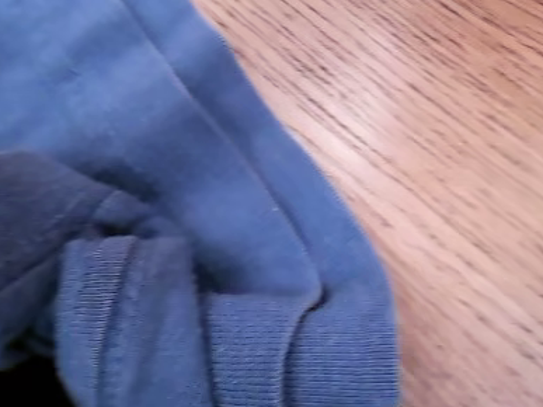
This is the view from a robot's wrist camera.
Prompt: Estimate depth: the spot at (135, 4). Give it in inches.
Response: 4.6 in

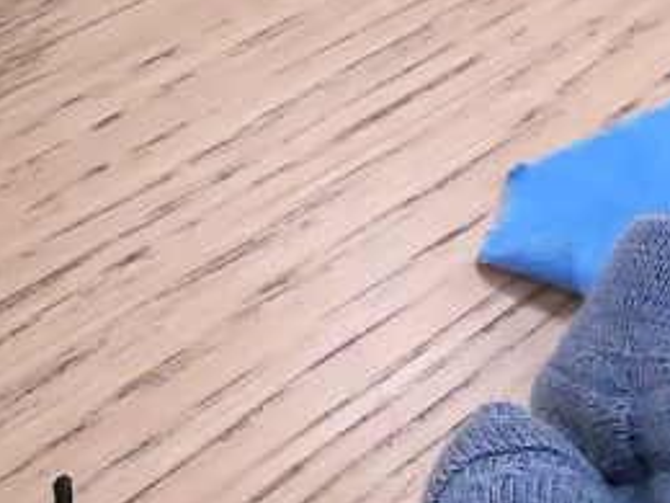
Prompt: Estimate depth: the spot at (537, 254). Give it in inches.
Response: 4.6 in

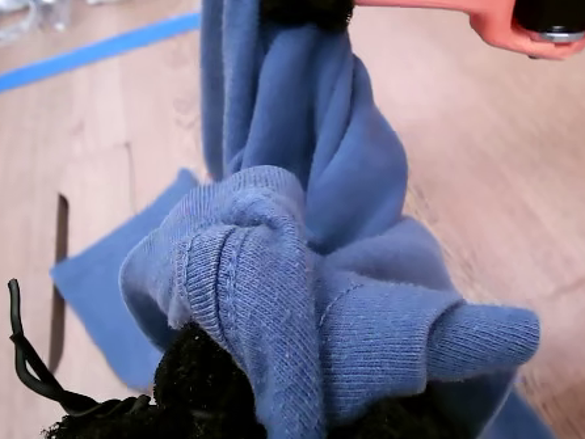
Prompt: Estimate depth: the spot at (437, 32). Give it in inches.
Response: 22.8 in

